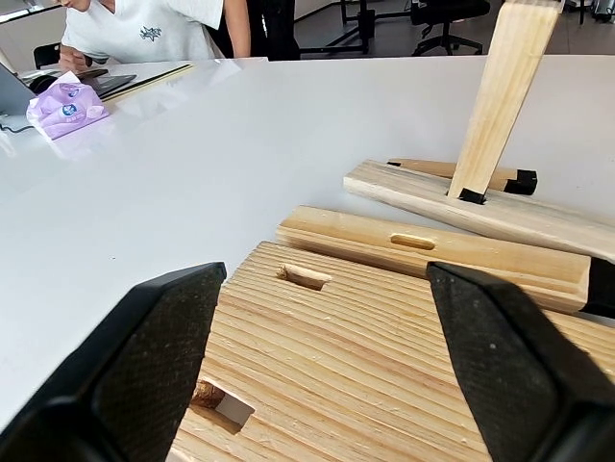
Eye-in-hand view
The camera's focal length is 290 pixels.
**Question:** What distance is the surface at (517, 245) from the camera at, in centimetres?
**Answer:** 18.9 cm

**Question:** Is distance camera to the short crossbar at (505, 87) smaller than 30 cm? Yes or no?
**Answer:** yes

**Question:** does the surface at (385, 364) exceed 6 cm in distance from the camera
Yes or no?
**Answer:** yes

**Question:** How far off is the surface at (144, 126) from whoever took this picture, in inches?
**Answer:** 20.3 in

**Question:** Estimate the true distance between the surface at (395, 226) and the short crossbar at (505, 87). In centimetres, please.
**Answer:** 10.8 cm

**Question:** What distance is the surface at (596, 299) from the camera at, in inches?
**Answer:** 6.4 in

